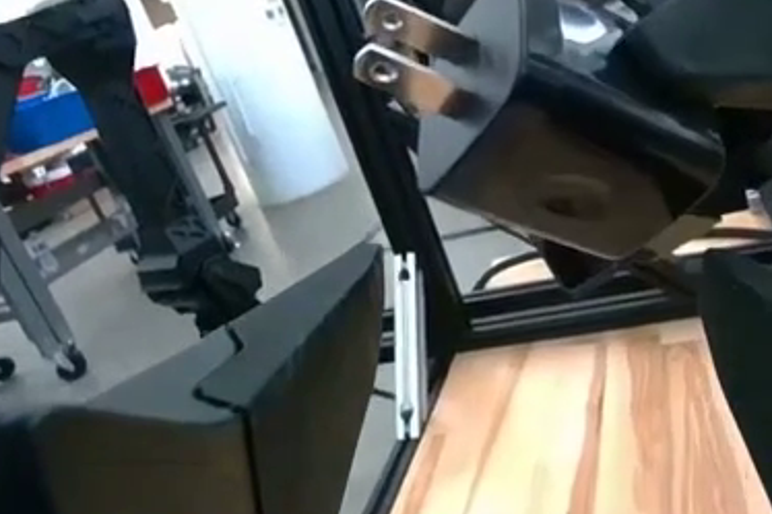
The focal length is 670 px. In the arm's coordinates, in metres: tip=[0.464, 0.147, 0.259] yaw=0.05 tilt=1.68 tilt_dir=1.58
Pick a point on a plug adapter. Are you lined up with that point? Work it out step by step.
Plug adapter: pixel (556, 155)
Where the gripper would land, going straight down: (545, 274)
Error right in the image ~ 0.007 m
Error up in the image ~ -0.006 m, ignoring height (the point only appears above the landing spot because of the viewpoint)
Image right, in the arm's axes = (cos(yaw), sin(yaw)) = (cos(0.05), sin(0.05)) = (0.999, 0.050)
Image up, in the arm's axes = (-sin(yaw), cos(yaw)) = (-0.050, 0.999)
Move = error right * image right + error up * image up = 0.007 * (0.999, 0.050) + (-0.006) * (-0.050, 0.999) = (0.007, -0.006) m
Target = tip + move = (0.464, 0.147) + (0.007, -0.006) = (0.471, 0.141) m
Distance to move = sqrt(0.007**2 + (-0.006)**2) = 0.009 m
Lined up (within 0.02 m)? 0.009 < 0.02, so yes
